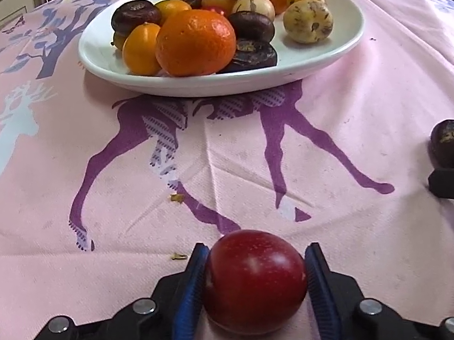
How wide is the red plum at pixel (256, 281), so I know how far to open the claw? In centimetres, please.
3.7 cm
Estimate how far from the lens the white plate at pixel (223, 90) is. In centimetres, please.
That's 16.5 cm.
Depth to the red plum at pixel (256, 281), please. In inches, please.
Close to 3.7 in.
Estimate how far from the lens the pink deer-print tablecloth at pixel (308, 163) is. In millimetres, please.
I'd estimate 160 mm.
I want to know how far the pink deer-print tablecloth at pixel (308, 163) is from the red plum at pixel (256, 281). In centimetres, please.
Estimated: 8.5 cm.
